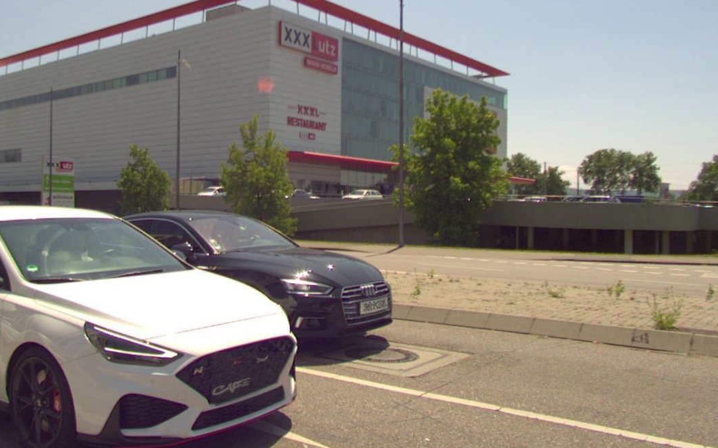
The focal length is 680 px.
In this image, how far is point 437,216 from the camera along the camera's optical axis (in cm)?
3460

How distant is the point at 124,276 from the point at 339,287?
2.74 meters

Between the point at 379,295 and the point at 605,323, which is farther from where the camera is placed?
the point at 605,323

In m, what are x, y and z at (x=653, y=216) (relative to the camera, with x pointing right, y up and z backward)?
(14.26, 0.42, -37.00)

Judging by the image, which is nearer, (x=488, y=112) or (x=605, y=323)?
(x=605, y=323)

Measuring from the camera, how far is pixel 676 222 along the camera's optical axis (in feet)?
125

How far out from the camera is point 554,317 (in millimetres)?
8178

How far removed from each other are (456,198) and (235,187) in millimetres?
15471

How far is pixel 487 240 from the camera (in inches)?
1710

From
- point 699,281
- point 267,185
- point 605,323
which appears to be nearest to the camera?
point 605,323

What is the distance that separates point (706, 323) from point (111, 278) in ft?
21.3

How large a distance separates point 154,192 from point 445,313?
4316cm

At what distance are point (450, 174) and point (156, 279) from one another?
101 ft

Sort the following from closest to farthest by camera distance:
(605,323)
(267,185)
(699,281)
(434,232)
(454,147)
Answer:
(605,323) → (699,281) → (454,147) → (434,232) → (267,185)

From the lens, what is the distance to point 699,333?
24.6ft

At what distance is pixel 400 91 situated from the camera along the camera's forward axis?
3129cm

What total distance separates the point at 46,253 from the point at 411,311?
4868mm

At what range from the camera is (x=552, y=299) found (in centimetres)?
1023

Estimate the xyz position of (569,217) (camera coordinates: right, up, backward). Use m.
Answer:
(10.19, 0.34, -36.16)

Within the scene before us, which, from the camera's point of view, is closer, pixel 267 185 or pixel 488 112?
pixel 488 112

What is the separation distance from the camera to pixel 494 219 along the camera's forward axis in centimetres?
3741

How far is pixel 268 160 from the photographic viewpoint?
4273 centimetres

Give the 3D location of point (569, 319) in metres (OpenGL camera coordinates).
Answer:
(2.28, -1.02, -8.15)
